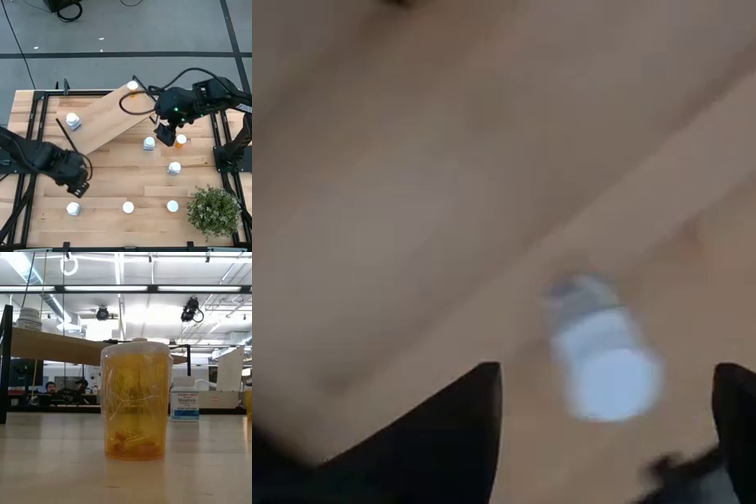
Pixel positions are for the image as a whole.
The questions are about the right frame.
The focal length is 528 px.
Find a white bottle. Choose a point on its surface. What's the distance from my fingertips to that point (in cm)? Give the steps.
Where the fingertips would meet: pixel (614, 389), depth ~ 11.0 cm
White bottle: pixel (597, 348), depth ~ 24.1 cm
Forward = object depth - fingertip depth = 24.1 - 11.0 = 13.1 cm
Right of the fingertips ~ 0.4 cm
Down from the fingertips ~ 0.4 cm
Straight-line distance = sqrt(forward**2 + right**2 + down**2) = sqrt(13.1**2 + 0.4**2 + 0.4**2) = 13.1 cm
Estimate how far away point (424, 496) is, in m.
0.06
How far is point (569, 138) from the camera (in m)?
0.28
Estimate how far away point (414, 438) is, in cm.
7.0
